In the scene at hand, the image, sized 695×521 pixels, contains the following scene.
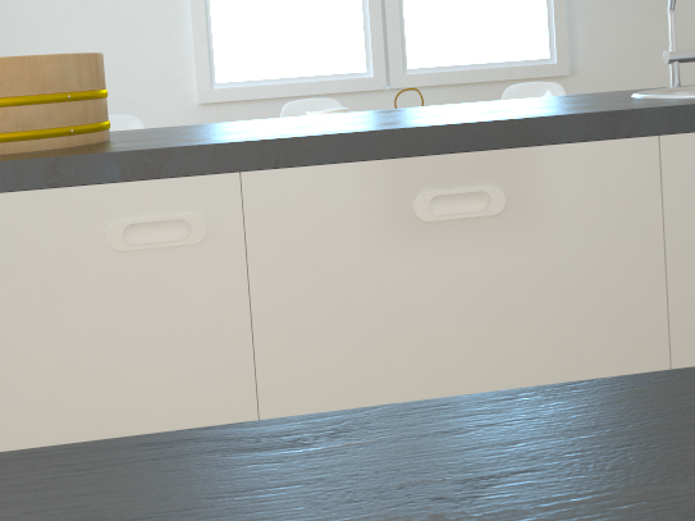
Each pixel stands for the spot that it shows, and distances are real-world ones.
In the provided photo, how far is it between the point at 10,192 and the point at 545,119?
0.73 meters

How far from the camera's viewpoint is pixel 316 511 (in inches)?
9.7

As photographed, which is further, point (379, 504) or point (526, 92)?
point (526, 92)

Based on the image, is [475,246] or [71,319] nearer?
[71,319]

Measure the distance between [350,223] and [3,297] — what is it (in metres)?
0.47

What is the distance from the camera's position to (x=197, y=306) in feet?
4.98

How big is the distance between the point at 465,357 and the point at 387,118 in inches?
16.9

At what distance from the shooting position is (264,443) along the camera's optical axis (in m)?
0.29

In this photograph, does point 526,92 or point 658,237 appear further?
point 526,92

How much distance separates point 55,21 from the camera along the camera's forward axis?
5206mm

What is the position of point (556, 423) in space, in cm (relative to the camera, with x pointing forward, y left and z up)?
(29, -5, -4)

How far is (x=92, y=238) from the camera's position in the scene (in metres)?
1.47

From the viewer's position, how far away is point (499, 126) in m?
1.57

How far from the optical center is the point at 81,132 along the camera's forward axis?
1.65 metres

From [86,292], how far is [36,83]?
1.07 feet

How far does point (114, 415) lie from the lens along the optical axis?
1518 mm

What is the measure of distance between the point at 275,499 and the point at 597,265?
1.42m

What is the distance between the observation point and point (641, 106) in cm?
164

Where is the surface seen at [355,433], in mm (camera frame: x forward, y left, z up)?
(295, -2, -44)

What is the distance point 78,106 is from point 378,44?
3.97 m

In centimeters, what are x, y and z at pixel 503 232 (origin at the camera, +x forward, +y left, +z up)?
(159, -22, 4)

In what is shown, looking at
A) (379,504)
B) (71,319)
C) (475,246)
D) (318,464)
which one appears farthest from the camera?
(475,246)

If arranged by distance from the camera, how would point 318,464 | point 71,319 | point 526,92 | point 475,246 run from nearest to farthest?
point 318,464
point 71,319
point 475,246
point 526,92
